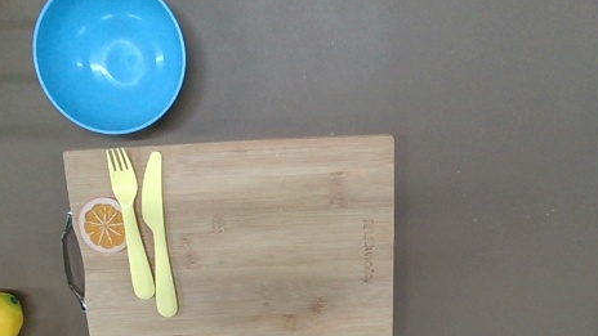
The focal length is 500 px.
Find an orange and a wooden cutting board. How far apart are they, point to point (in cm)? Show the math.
Orange: pixel (101, 216), depth ≈ 50.8 cm
Wooden cutting board: pixel (281, 224), depth ≈ 51.0 cm
Difference across the image ≈ 18.4 cm
Depth difference = 51.0 − 50.8 = 0.2 cm
Total distance = √(difference across the image² + depth difference²) = √(18.4² + 0.2²) = 18.4 cm
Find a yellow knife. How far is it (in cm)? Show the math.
Location: (152, 182)
Edge pixels: (148, 158), (166, 315)
Span in the image = √((166 − 148)² + (315 − 158)²) = 158 px
Real span ≈ 16.7 cm
Distance = focal length × real span ÷ span in the image = 500 × 16.7 ÷ 158 = 52.8 cm
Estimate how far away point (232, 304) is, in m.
0.53
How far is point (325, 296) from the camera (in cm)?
52.8
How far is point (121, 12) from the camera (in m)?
0.46
